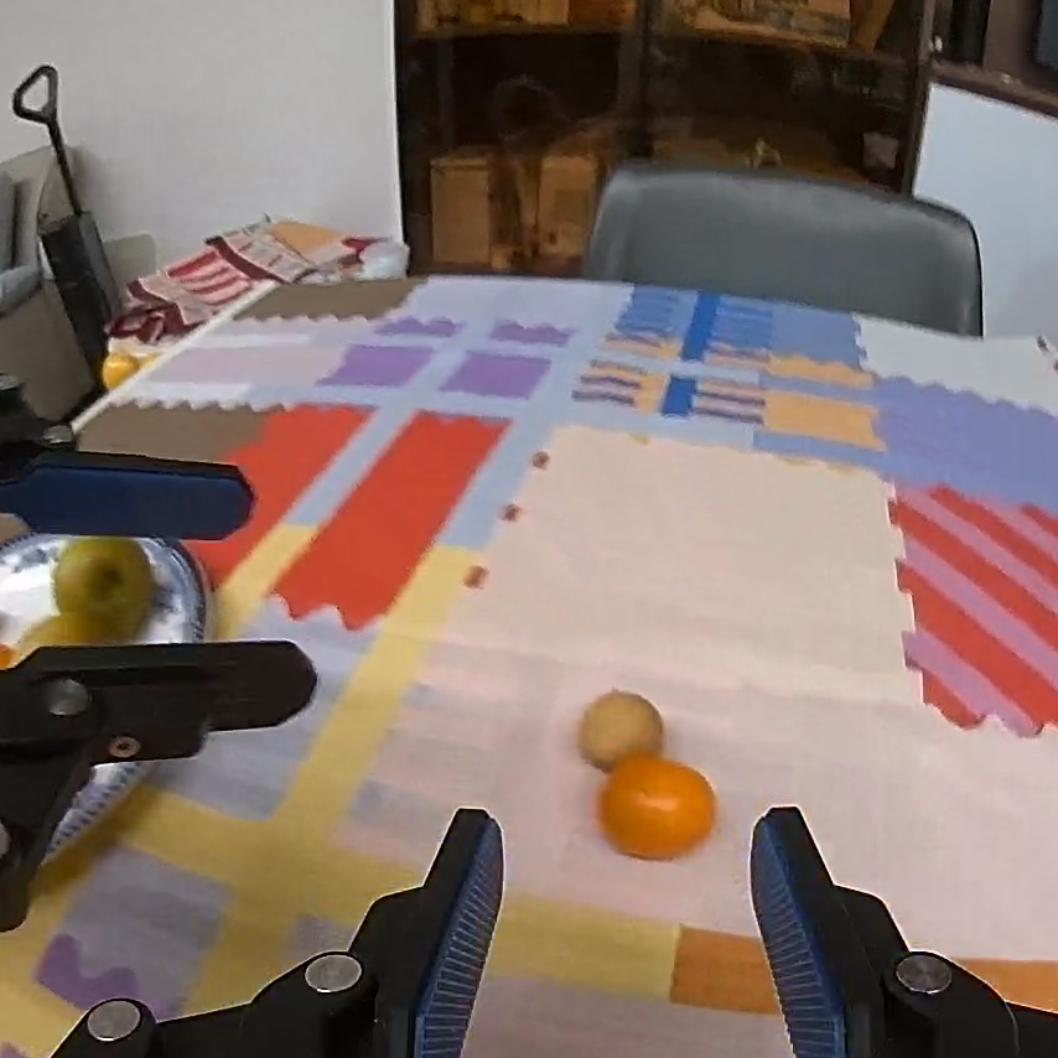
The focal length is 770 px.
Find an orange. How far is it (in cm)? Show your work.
Pixel: (659, 808)
Edge pixels: (601, 790), (710, 829)
Span in the image = √((710 - 601)² + (829 - 790)²) = 116 px
True span ≈ 3.5 cm
Depth = focal length × true span / span in the image = 770 × 3.5 / 116 = 23.2 cm
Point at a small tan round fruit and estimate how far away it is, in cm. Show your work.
Pixel: (617, 730)
Edge pixels: (578, 741), (660, 713)
Span in the image = √((660 - 578)² + (741 - 713)²) = 87 px
True span ≈ 2.9 cm
Depth = focal length × true span / span in the image = 770 × 2.9 / 87 = 25.7 cm
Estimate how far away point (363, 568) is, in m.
0.33
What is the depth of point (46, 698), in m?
0.09
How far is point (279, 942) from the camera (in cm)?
20.2
